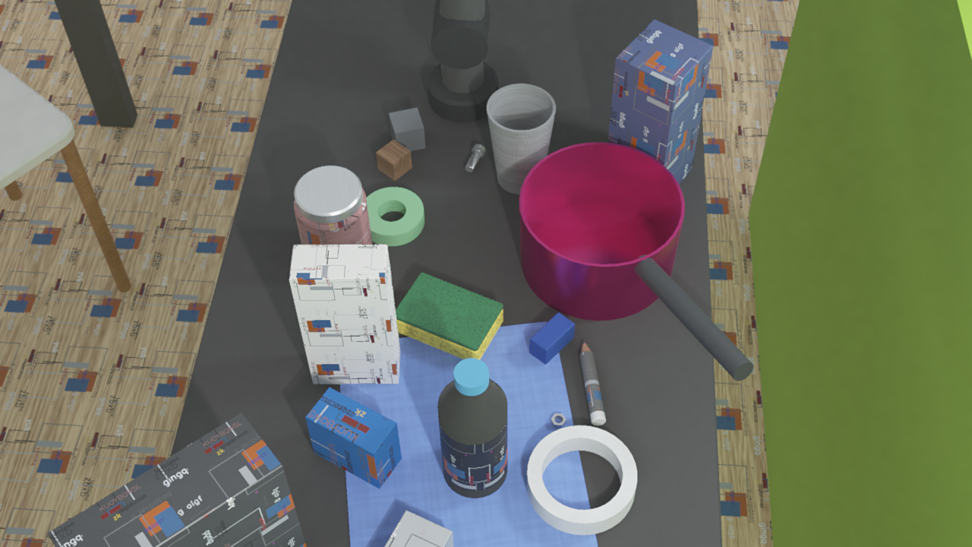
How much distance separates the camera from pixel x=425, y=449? ~1.18 meters.
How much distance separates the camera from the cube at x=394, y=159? ~1.39 meters.
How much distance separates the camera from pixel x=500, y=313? ~1.26 meters.
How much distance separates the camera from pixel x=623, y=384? ~1.23 meters.
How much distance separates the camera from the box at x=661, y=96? ~1.25 meters.
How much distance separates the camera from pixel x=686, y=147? ~1.35 meters.
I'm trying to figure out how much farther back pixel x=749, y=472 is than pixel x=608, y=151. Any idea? ~0.91 meters.
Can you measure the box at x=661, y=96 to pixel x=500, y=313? ~0.28 meters.
